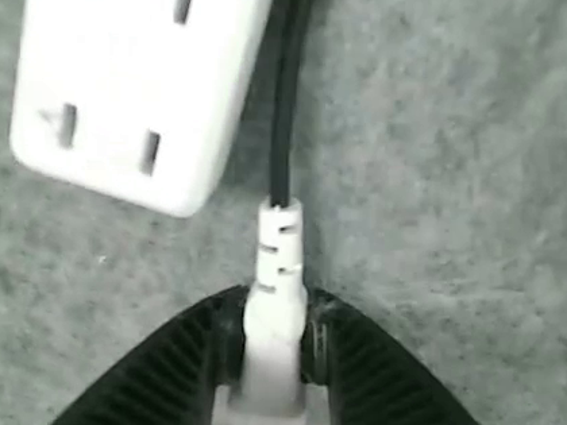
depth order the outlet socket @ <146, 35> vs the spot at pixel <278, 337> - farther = the spot at pixel <278, 337>
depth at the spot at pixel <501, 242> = 11.4 cm
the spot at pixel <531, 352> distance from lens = 12.6 cm
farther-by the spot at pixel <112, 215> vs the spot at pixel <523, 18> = 2.5 cm
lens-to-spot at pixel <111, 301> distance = 13.1 cm
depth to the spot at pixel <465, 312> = 12.3 cm
